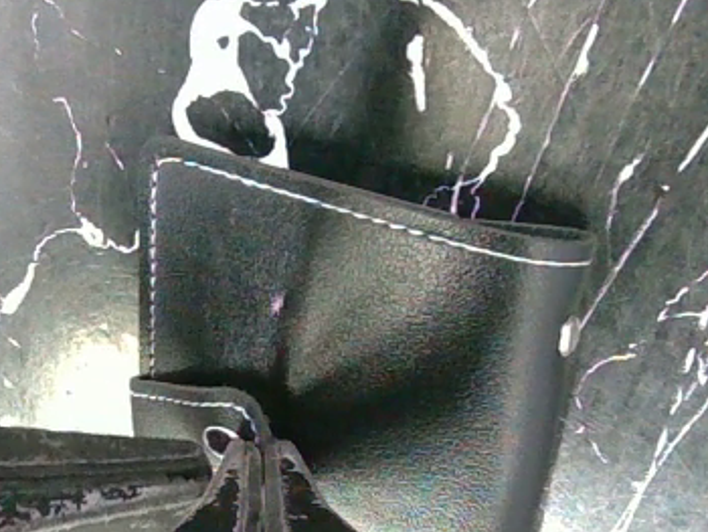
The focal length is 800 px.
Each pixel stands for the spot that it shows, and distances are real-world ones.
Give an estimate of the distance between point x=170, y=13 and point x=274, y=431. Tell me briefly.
About 7.8 cm apart.
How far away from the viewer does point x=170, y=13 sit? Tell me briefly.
14.0 cm.
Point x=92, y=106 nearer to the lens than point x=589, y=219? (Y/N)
N
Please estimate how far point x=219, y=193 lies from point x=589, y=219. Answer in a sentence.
I'd say 6.1 cm.
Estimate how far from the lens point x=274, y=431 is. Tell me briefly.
Close to 15.0 cm.
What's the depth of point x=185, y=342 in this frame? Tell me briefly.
15.2 cm from the camera.
